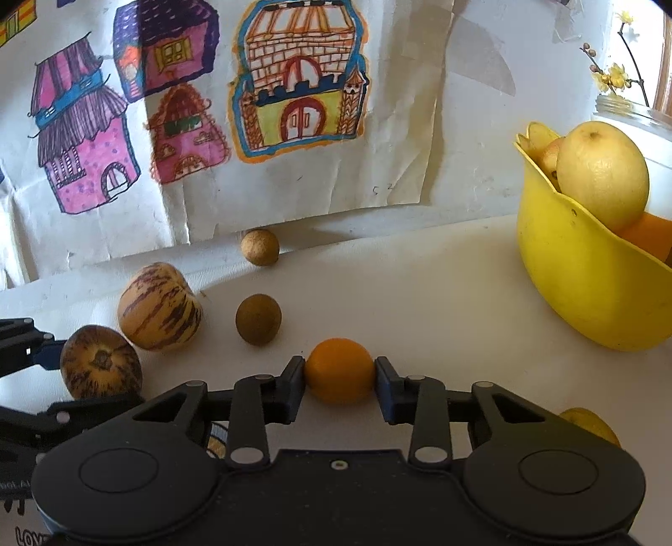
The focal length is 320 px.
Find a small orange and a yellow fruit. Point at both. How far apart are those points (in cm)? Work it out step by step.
Small orange: pixel (339, 366), depth ≈ 13.0 cm
Yellow fruit: pixel (159, 313), depth ≈ 14.3 cm
Difference in the image plane ≈ 9.5 cm
Depth difference = 14.3 - 13.0 = 1.3 cm
Straight-line distance = √(difference in the image plane² + depth difference²) = √(9.5² + 1.3²) = 9.6 cm
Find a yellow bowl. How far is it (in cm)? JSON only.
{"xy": [610, 289], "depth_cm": 12.3}
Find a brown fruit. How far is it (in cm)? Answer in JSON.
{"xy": [99, 363], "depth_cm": 11.9}
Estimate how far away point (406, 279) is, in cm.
21.3
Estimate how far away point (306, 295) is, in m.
0.204
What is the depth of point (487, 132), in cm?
20.6
